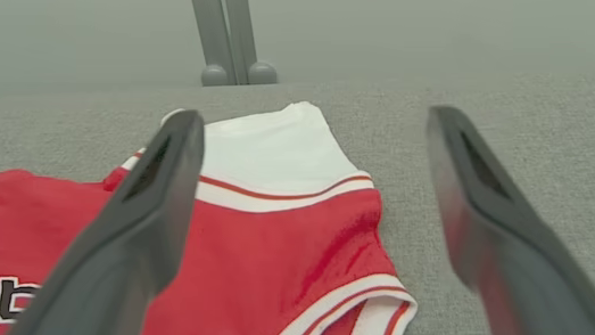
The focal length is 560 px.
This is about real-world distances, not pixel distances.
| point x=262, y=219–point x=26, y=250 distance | 13.5 centimetres |
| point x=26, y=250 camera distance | 32.5 centimetres |
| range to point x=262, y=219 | 32.1 centimetres |
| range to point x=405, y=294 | 27.2 centimetres |
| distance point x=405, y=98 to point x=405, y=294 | 20.3 centimetres |
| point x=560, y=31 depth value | 70.9 centimetres |
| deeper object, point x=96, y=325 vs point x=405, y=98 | point x=405, y=98 |
